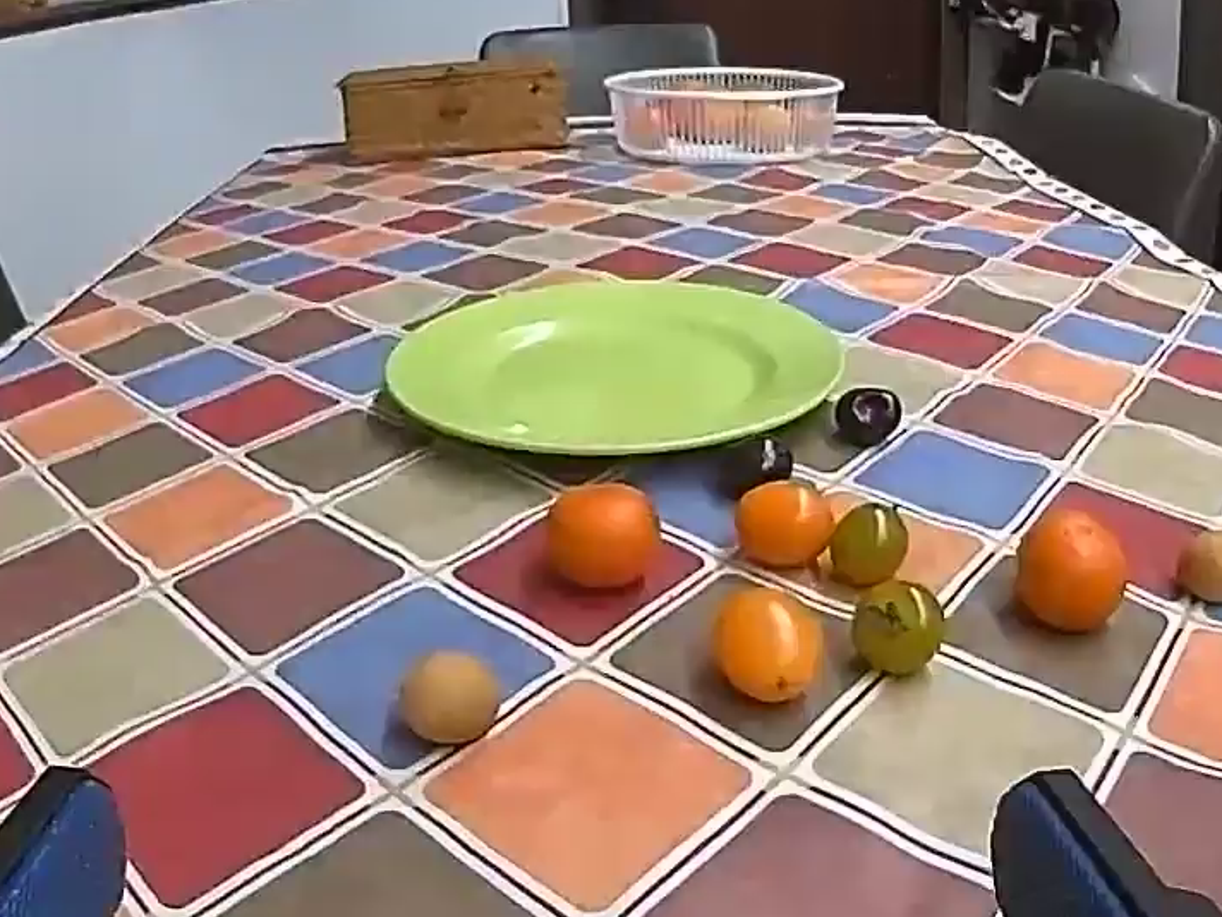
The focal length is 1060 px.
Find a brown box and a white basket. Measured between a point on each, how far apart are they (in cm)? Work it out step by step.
Brown box: at (441, 103), depth ~ 110.0 cm
White basket: at (670, 112), depth ~ 101.0 cm
Offset in the image plane ~ 24.3 cm
Depth offset = 110.0 - 101.0 = 9.0 cm
Straight-line distance = sqrt(offset in the image plane**2 + depth offset**2) = sqrt(24.3**2 + 9.0**2) = 25.9 cm
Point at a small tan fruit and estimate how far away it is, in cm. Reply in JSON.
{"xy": [1214, 569], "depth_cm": 31.3}
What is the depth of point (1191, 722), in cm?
26.9
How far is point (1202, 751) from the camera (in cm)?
25.7
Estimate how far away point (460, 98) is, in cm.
109.8
